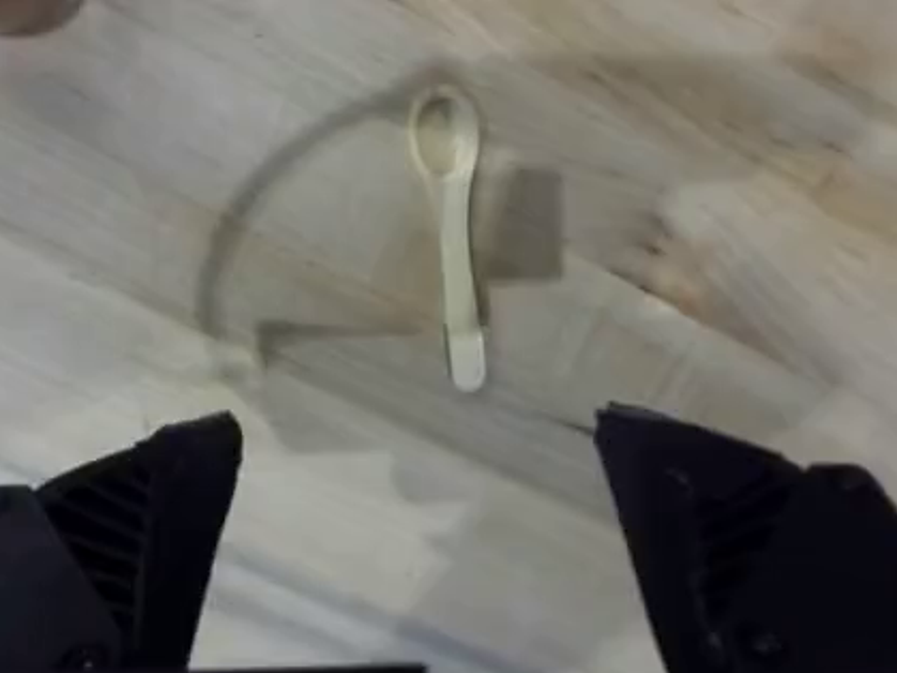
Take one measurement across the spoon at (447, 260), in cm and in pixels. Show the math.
True size ≈ 10.6 cm
Opposite edges: (444, 86), (450, 375)
Size in pixels = √((450 − 444)² + (375 − 86)²) = 289 px
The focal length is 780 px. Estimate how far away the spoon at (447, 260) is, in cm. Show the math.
Depth = focal length × true size ÷ size in pixels = 780 × 10.6 ÷ 289 = 28.6 cm
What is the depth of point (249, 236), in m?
0.288
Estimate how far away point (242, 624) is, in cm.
34.1
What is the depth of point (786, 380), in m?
0.311
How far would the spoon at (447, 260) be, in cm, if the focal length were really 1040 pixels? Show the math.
Depth = focal length × true size ÷ size in pixels = 1040 × 10.6 ÷ 289 = 38.1 cm
